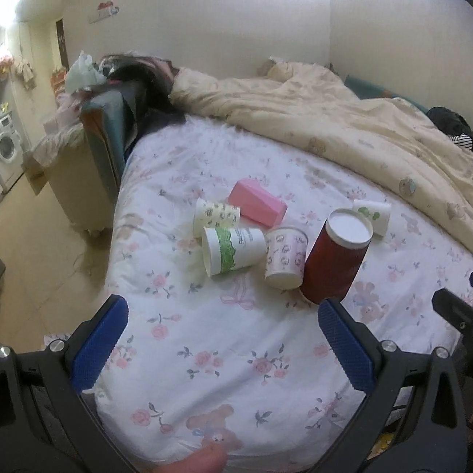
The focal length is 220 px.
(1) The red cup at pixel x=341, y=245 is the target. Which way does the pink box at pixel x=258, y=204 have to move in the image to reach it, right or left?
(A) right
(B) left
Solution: (A) right
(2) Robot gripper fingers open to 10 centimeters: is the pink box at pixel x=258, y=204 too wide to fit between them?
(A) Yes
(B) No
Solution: (B) No
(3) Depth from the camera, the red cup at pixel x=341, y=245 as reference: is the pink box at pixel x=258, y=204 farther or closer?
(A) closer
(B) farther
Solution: (B) farther
